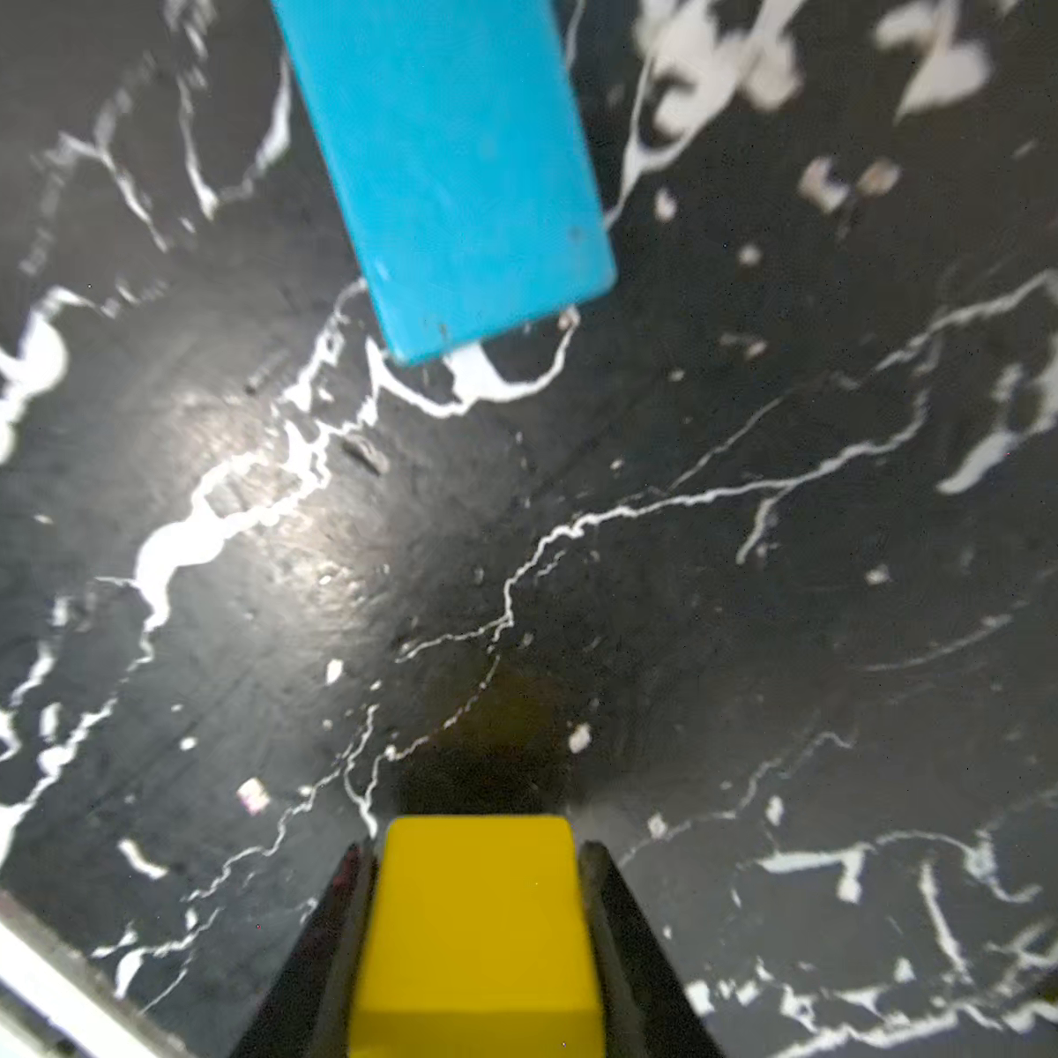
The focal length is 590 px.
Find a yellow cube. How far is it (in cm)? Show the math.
Position in the image: (477, 972)
Edges: (366, 937), (589, 937)
Span in pixels = 589 - 366 = 223 px
True span ≈ 2.8 cm
Depth = focal length × true span / span in pixels = 590 × 2.8 / 223 = 7.4 cm
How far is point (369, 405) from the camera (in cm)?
9.0
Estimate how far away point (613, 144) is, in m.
0.081
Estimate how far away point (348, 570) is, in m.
0.096
